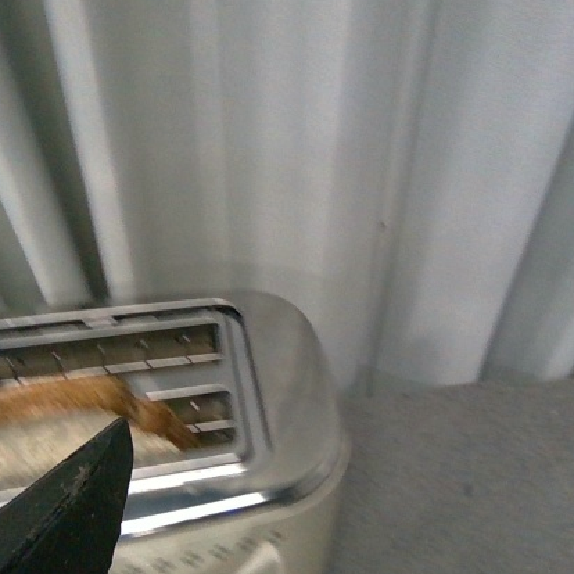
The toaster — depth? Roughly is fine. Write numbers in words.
twenty-six centimetres
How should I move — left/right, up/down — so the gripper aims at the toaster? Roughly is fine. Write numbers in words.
left five centimetres / down sixteen centimetres
